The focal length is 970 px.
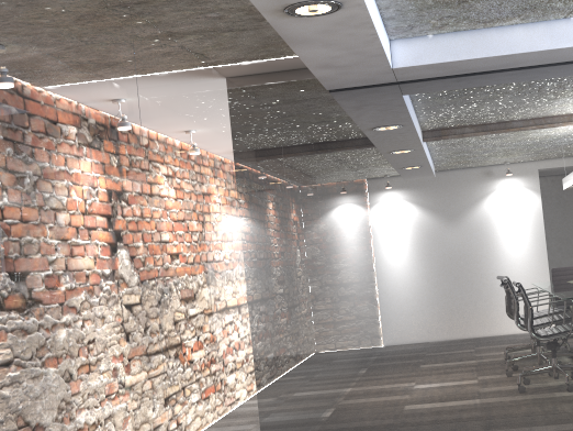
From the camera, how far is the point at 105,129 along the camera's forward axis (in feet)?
10.9

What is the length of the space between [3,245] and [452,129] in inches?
116

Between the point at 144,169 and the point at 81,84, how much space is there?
588 mm

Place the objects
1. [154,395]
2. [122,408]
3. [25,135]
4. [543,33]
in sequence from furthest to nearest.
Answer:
[543,33]
[154,395]
[122,408]
[25,135]

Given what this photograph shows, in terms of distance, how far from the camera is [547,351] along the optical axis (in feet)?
15.9

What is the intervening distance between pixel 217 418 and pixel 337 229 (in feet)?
4.07

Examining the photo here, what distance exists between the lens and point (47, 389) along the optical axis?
2678 millimetres

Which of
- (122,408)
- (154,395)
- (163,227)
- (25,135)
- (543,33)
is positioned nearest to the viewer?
(25,135)

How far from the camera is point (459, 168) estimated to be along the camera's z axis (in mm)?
4946

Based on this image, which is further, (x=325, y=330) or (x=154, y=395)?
(x=325, y=330)

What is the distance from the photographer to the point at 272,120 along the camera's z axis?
16.8 feet

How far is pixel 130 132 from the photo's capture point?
357 cm

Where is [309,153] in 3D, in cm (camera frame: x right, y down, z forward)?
(12, -32, 509)

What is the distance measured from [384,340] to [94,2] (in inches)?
94.8

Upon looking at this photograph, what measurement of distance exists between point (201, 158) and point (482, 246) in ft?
4.93

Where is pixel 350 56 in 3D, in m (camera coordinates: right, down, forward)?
(0.28, -0.70, 4.27)

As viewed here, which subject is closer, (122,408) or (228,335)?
(122,408)

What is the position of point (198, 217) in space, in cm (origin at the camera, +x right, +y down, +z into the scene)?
(-39, 1, 435)

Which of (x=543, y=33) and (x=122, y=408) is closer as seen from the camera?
(x=122, y=408)

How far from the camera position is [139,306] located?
137 inches

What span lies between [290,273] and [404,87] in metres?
1.13

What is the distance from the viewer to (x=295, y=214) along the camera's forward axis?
509 centimetres

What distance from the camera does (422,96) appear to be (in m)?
5.00
